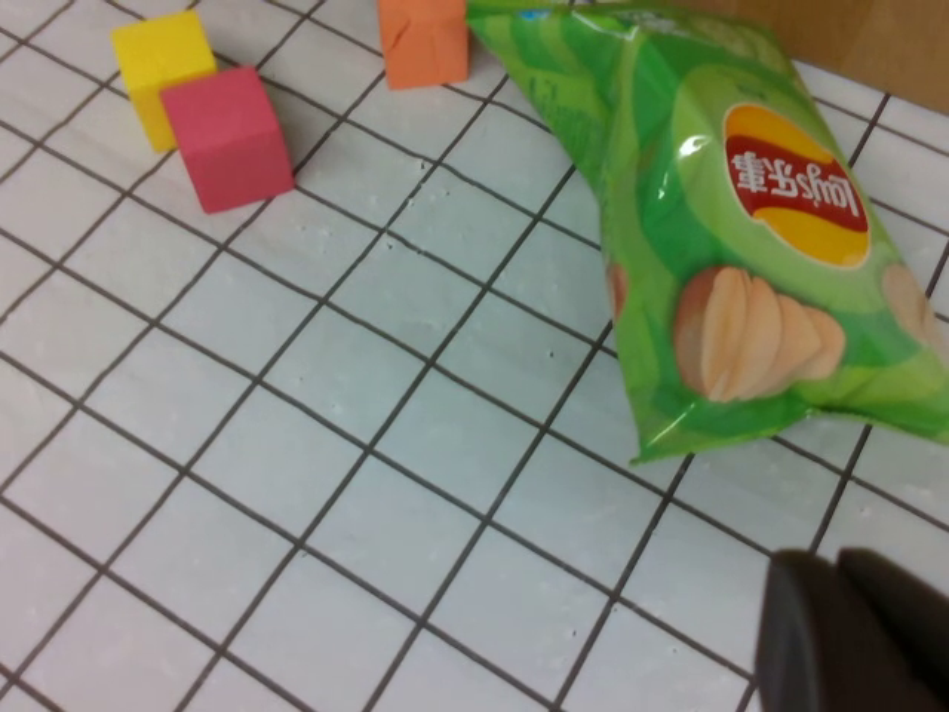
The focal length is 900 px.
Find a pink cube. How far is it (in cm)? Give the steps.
Pixel: (223, 117)
Edge pixels: (183, 155), (277, 122)
Size in pixels = sqrt((277 - 183)**2 + (155 - 122)**2) = 100 px
Actual size ~ 3.5 cm
Distance from the camera = focal length * actual size / size in pixels = 900 * 3.5 / 100 = 31.5 cm
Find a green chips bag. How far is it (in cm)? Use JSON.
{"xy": [768, 304], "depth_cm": 25.4}
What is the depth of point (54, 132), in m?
0.365
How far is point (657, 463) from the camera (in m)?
0.306
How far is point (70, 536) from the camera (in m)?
0.292
